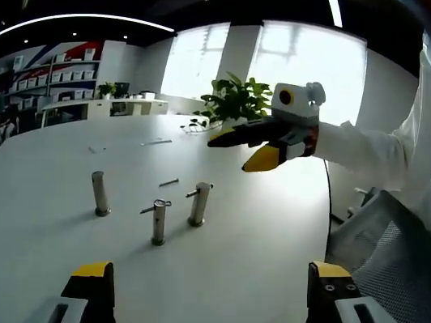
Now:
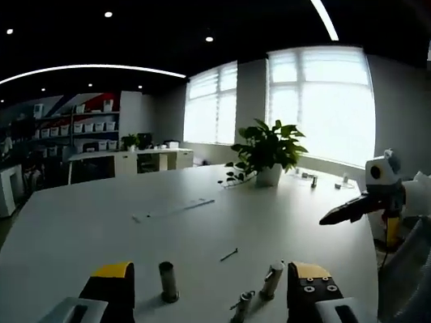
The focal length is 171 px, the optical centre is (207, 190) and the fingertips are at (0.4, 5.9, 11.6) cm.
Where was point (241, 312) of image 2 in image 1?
[158, 224]
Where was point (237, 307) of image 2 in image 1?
[152, 215]
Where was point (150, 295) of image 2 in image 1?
[85, 209]
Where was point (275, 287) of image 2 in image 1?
[202, 212]
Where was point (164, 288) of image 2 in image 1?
[96, 198]
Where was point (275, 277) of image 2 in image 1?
[201, 199]
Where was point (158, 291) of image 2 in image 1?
[93, 207]
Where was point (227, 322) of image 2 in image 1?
[148, 239]
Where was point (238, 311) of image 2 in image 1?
[155, 222]
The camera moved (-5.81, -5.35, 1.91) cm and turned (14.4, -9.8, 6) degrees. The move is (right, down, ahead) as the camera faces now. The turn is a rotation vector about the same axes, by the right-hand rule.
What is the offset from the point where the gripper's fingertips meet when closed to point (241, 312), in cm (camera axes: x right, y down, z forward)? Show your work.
Match in image 1: (158, 224)
Lens distortion: too large to triangulate
Depth by eye ≈ 15.9 cm
Right of the camera ≈ 4.0 cm
Down from the camera ≈ 14.3 cm
From the fingertips = (right, down, depth) - fingertips = (4.0, 14.3, 15.9) - (0.4, 5.9, 11.6) = (3.6, 8.4, 4.3) cm
Between the fingers? no
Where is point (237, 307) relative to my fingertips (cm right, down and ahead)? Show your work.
Match in image 1: (152, 215)
Lens distortion: too large to triangulate
Depth by eye ≈ 16.0 cm
Right of the camera ≈ 3.5 cm
Down from the camera ≈ 13.4 cm
From the fingertips = (right, down, depth) - fingertips = (3.5, 13.4, 16.0) - (0.4, 5.9, 11.6) = (3.1, 7.5, 4.4) cm
Between the fingers? no
